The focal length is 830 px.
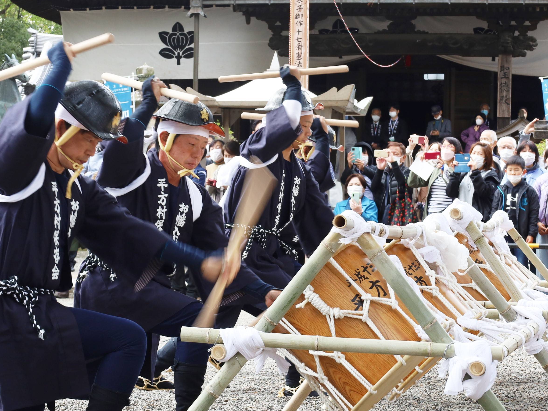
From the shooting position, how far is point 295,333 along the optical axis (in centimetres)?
292

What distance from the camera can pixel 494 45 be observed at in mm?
14090

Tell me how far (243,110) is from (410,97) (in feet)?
12.6

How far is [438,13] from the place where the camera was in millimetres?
13866

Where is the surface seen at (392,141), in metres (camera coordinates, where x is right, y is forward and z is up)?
(1.27, 8.83, 0.68)

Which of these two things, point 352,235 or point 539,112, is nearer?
point 352,235

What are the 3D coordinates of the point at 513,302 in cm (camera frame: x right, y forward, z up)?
(105, 364, -42)

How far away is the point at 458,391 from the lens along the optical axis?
255 cm

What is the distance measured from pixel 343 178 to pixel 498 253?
20.8 feet

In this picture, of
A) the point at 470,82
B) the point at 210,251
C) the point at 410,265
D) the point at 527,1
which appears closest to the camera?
the point at 410,265

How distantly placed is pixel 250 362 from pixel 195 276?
2.02 m

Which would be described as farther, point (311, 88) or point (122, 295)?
point (311, 88)

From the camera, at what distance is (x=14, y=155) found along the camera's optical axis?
2740mm

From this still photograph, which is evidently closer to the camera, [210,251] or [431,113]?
[210,251]

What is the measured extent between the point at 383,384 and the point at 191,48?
41.4 feet

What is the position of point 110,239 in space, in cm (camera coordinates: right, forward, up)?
(-64, 328, -14)

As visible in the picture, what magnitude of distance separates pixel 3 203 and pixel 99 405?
0.82 meters

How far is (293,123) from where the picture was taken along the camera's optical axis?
4.08 m

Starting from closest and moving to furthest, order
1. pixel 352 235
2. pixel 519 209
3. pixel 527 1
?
pixel 352 235, pixel 519 209, pixel 527 1

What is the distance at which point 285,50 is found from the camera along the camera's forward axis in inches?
569

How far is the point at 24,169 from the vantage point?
9.09 feet

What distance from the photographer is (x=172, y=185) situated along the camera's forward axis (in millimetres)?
3814

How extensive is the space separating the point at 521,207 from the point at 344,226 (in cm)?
549
